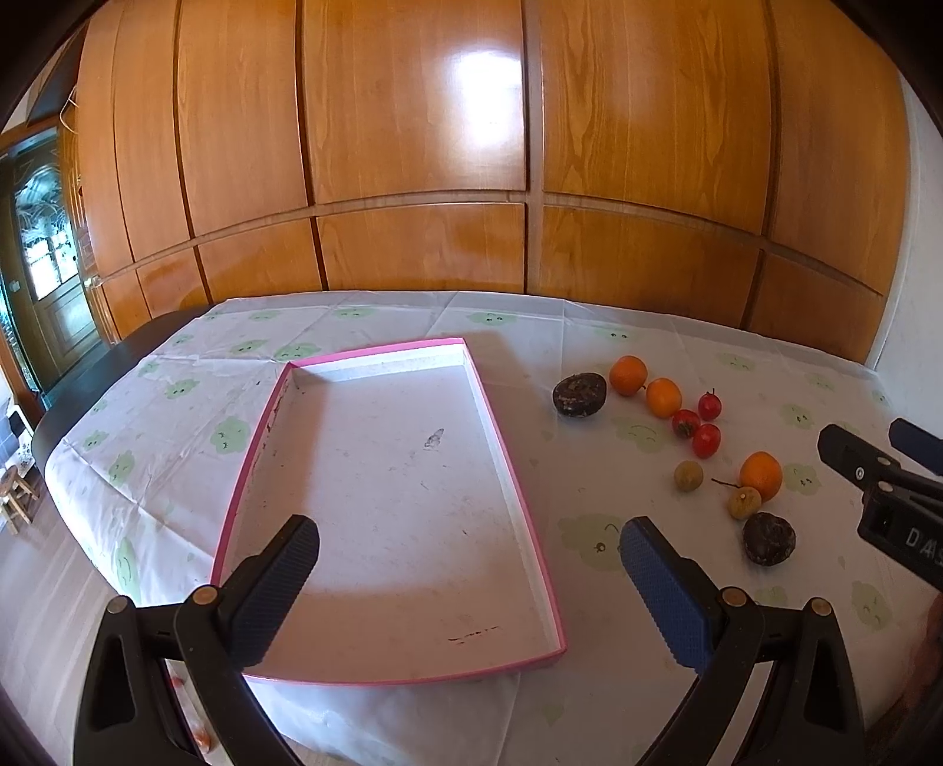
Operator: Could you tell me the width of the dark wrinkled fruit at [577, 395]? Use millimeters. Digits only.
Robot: 48
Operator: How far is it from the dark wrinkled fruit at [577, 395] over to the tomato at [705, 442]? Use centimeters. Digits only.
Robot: 12.3
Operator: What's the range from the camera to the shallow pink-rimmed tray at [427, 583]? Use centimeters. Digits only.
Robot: 19.3
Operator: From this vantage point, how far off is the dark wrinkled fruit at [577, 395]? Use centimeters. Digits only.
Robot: 30.3
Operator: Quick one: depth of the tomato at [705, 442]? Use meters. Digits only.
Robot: 0.262
